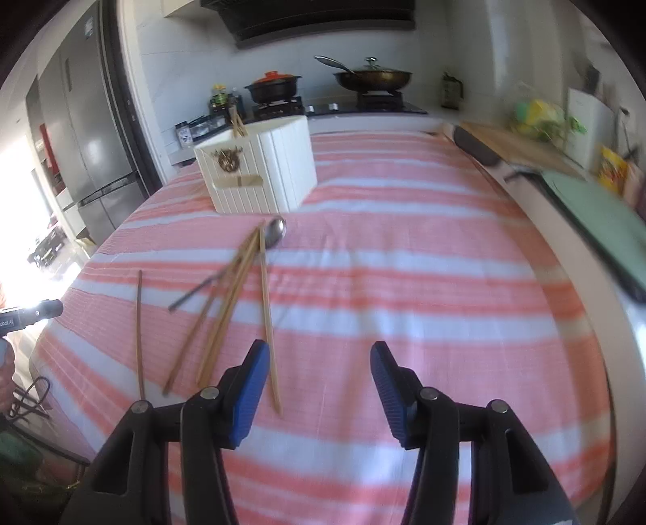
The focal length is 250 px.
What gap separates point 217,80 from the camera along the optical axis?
0.971m

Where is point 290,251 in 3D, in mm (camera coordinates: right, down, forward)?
(-33, -33, 287)

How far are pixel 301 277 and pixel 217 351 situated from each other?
0.366 feet

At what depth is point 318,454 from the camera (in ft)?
0.433

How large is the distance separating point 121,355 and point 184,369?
103 mm

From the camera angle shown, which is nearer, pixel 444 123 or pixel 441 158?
pixel 441 158

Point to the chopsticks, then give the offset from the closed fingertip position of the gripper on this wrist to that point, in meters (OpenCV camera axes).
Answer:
(229, 306), offset (-0.089, -0.010, 0.104)

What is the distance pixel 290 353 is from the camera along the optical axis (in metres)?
0.194

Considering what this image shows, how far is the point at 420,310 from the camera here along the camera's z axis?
7.99 inches

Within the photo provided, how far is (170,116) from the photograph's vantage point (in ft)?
2.428

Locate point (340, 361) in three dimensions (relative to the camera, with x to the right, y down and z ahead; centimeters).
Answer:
(1.6, 6.3, 18.3)

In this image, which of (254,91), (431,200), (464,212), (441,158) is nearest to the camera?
(464,212)

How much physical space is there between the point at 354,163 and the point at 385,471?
0.488m

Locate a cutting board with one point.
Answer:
(513,145)

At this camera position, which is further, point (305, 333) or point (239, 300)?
point (239, 300)

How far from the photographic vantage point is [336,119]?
0.653 meters

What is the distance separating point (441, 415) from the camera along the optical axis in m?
0.062

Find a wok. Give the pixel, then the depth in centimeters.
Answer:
(373, 76), 65.5 centimeters

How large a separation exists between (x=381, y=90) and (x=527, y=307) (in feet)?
3.075

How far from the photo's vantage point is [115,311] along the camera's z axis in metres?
0.258
